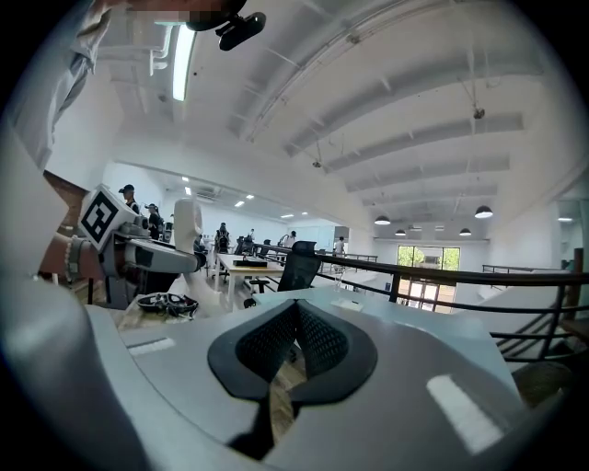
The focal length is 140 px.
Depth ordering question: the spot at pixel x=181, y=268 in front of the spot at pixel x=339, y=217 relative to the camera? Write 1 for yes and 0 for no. 1
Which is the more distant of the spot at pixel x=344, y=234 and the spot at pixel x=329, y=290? the spot at pixel x=344, y=234
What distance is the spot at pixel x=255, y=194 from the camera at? 3.39 metres
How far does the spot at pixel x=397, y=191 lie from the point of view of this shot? 4.64 metres
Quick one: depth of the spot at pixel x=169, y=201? 4.66 metres
